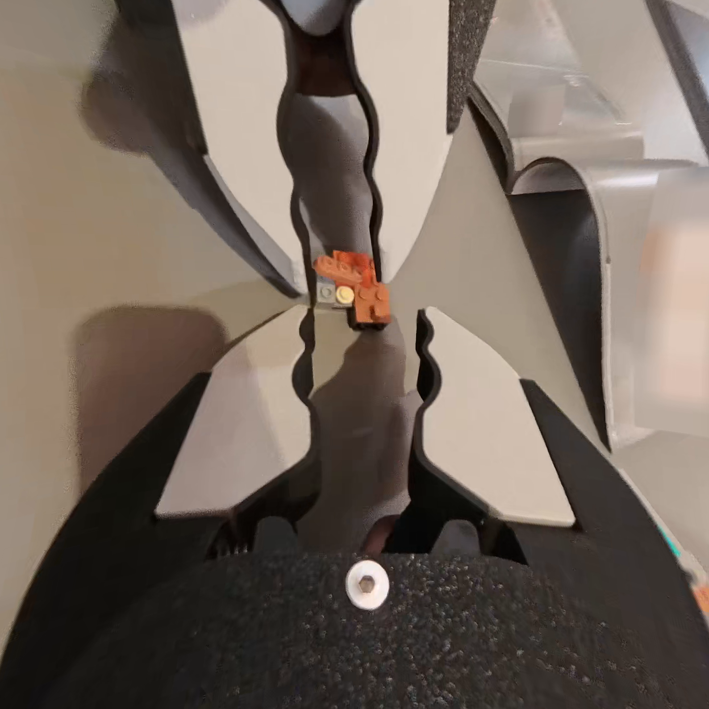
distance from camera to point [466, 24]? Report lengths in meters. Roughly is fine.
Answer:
0.09 m
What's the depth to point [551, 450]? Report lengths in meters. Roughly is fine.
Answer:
0.07 m
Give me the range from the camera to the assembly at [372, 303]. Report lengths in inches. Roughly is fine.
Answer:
6 in
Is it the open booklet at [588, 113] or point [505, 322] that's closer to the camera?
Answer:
point [505, 322]
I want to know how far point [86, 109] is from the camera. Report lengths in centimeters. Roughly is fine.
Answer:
14 cm
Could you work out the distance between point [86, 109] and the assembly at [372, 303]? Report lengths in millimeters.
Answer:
141 mm
